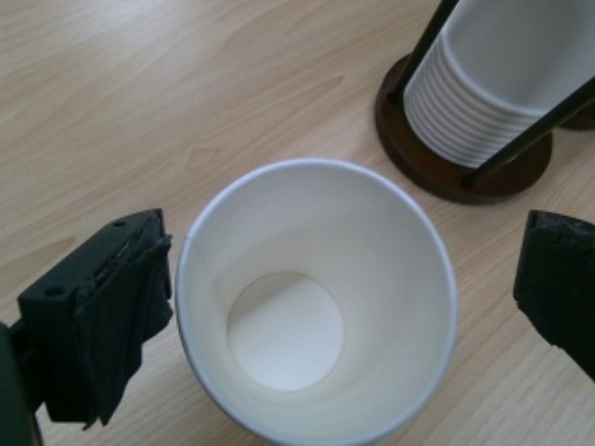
distance between the spot at (x=134, y=194) and the cup located at (x=289, y=326): 10 cm.
distance from the spot at (x=471, y=428) to the spot at (x=190, y=164): 19 cm.
d(the spot at (x=343, y=313), the spot at (x=436, y=402)): 6 cm.
the spot at (x=387, y=283)–the spot at (x=465, y=56) distance: 11 cm.
the cup located at (x=289, y=326) camera range: 19 cm.
the spot at (x=471, y=428) z-depth: 18 cm.
